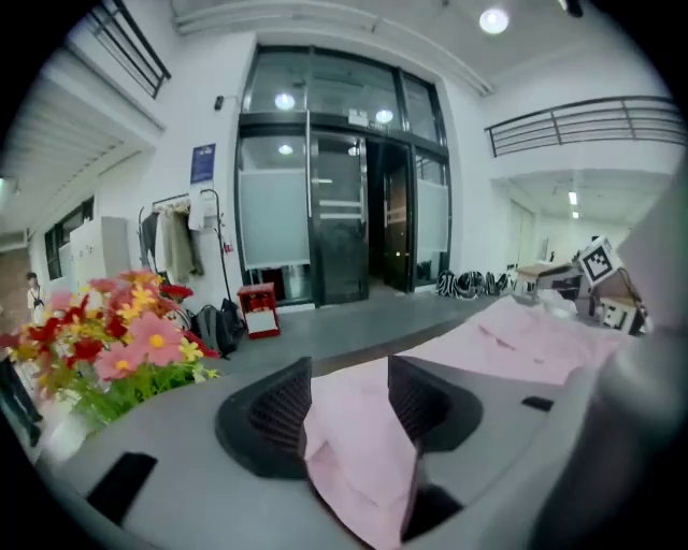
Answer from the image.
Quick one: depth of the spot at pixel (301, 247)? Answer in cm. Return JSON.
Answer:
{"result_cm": 211.6}
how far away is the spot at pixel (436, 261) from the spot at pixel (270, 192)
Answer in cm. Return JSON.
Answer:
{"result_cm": 312.8}
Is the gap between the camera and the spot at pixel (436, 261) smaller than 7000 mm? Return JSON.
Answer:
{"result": true}
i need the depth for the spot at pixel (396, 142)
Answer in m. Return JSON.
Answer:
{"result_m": 2.069}
